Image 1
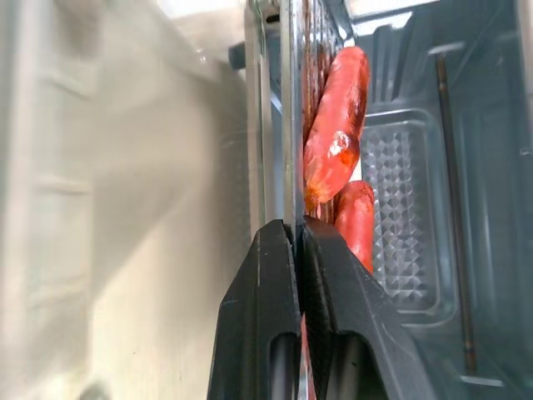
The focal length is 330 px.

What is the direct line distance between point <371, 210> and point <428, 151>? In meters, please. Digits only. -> 0.172
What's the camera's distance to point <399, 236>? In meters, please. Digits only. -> 0.299
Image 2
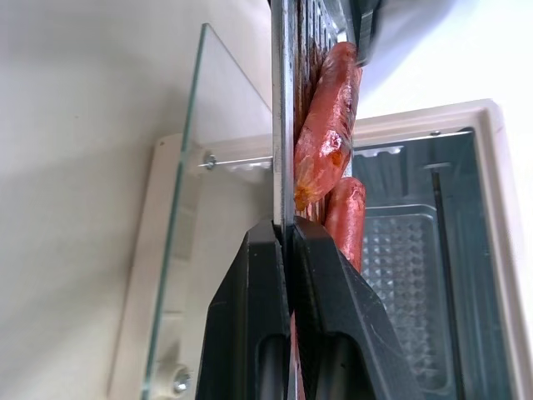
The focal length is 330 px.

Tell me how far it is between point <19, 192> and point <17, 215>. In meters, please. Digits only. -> 0.009
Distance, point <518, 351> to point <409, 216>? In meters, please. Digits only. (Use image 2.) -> 0.163
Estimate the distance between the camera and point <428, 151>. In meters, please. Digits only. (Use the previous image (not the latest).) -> 0.282
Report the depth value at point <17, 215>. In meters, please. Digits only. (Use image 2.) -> 0.123
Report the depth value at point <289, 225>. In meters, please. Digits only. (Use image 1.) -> 0.089
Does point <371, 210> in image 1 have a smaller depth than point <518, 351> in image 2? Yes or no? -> Yes.
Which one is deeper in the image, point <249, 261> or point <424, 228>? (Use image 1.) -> point <424, 228>
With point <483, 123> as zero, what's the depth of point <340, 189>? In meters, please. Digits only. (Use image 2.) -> -0.087
